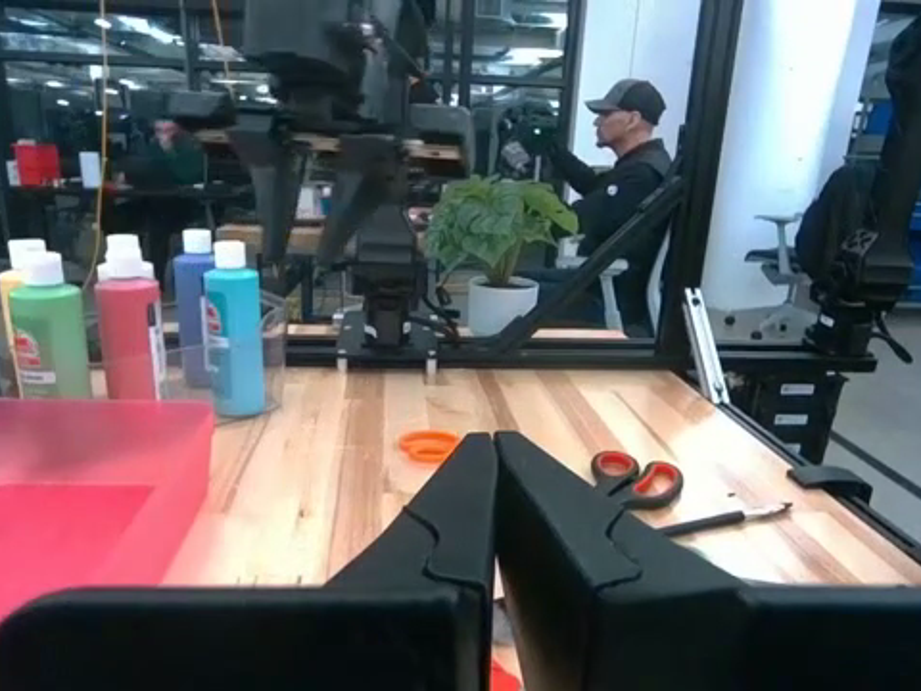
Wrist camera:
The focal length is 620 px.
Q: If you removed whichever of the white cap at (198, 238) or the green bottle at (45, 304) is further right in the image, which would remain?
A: the green bottle
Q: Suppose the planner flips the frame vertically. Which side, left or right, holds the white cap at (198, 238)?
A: left
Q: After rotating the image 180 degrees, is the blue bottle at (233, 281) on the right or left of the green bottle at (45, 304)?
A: left
